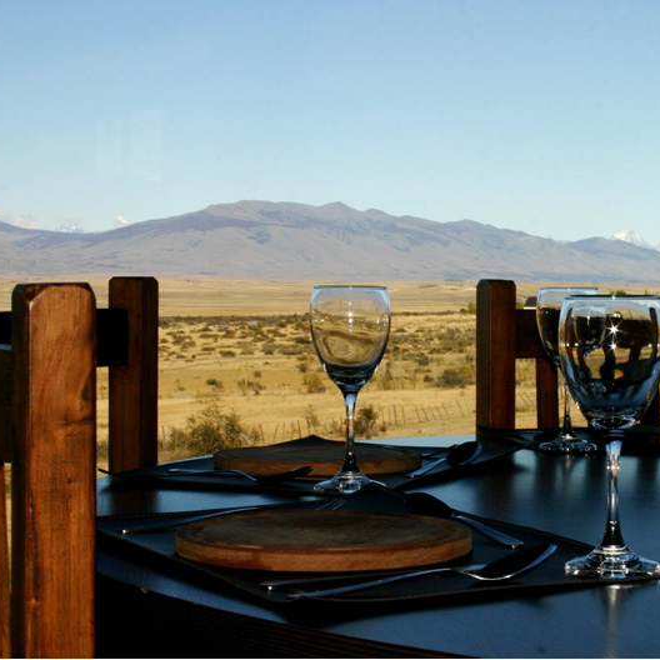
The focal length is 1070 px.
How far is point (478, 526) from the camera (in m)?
1.171
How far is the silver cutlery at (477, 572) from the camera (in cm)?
93.8
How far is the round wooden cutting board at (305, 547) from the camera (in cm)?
100.4
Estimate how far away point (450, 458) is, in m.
1.697
